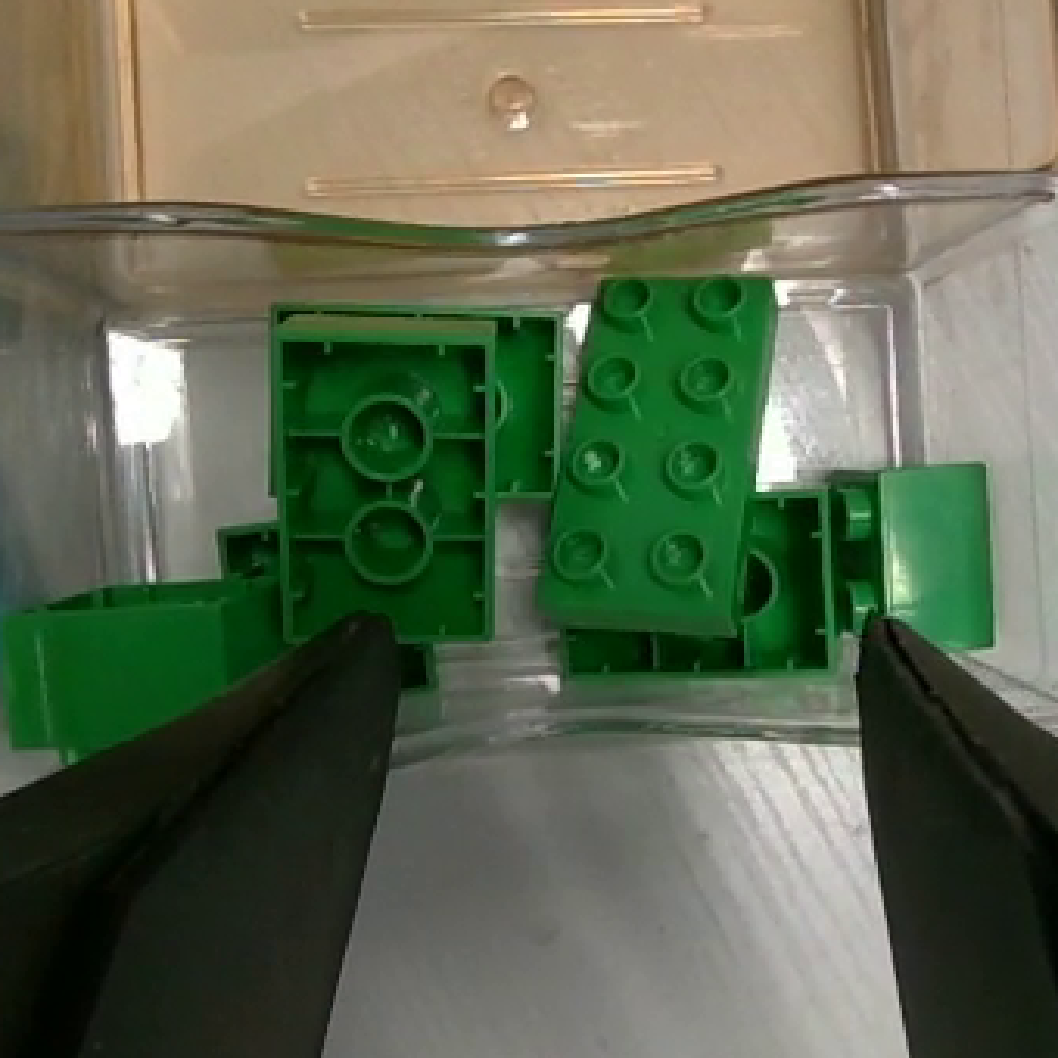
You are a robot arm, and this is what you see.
How wide is the green lego at (658, 477), so I know how far to open the claw? Answer in millimetres. Just the number.
Answer:
30
How big is the green lego at (658, 477) along its longest side? Answer in millimetres. Just the number.
Answer:
60
